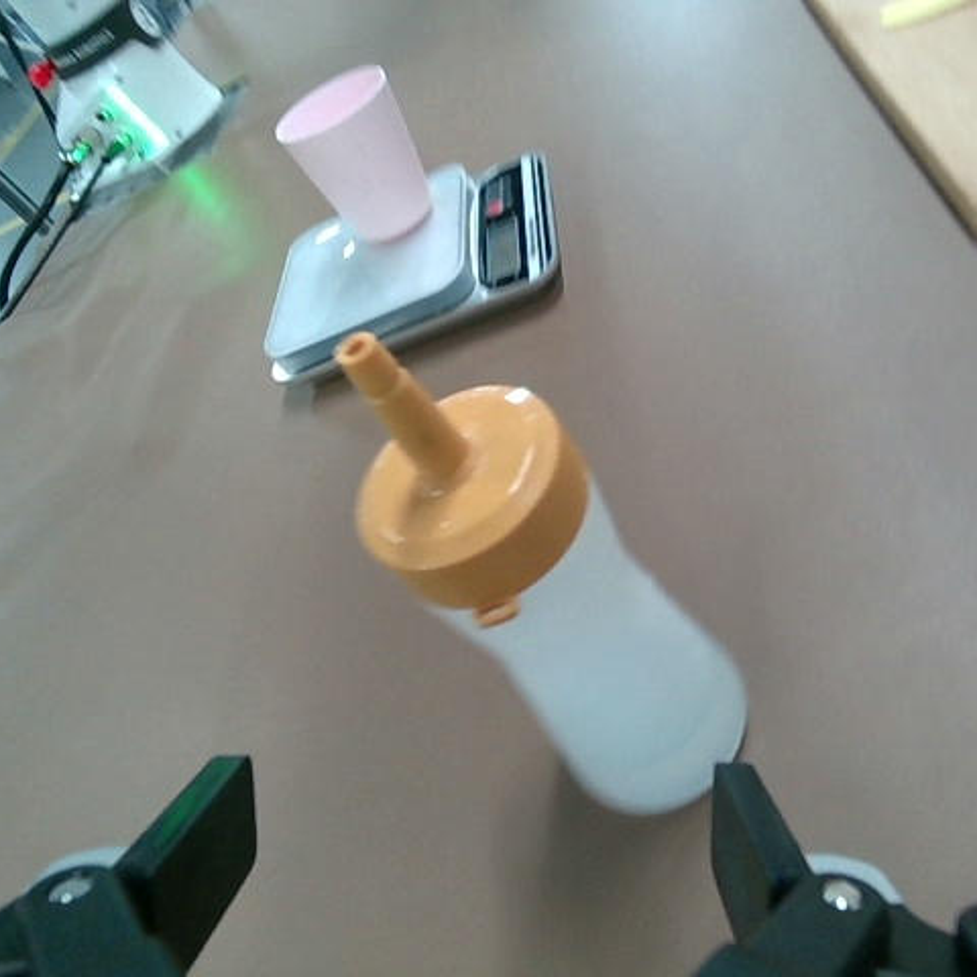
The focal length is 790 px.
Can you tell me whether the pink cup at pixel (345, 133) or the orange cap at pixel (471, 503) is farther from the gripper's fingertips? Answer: the pink cup
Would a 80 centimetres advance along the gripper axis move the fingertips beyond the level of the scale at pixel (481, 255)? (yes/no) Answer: yes
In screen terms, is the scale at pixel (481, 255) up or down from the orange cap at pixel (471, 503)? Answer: up
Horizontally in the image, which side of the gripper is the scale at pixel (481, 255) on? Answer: left
